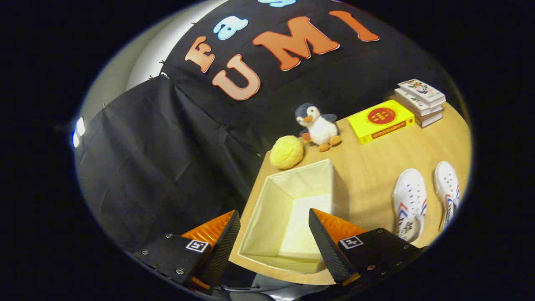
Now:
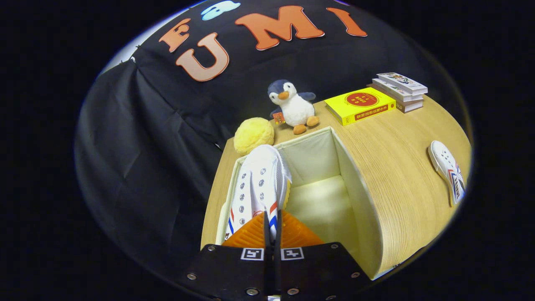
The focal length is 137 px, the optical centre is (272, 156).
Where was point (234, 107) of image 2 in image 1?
[271, 122]
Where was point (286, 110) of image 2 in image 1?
[312, 131]
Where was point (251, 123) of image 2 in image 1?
[283, 142]
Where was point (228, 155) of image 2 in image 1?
[265, 167]
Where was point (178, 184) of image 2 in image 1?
[223, 187]
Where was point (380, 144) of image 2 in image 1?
[388, 165]
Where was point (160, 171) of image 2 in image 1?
[208, 176]
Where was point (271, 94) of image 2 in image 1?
[297, 118]
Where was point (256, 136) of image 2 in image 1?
[287, 153]
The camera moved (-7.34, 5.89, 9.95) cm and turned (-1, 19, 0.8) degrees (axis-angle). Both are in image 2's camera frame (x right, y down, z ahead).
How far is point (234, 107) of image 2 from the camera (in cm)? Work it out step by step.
Match in image 1: (271, 122)
Lens distortion: too large to triangulate
Estimated depth ≈ 73.2 cm
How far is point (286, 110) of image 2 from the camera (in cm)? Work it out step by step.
Match in image 1: (312, 131)
Lens distortion: too large to triangulate
Estimated depth ≈ 45.9 cm
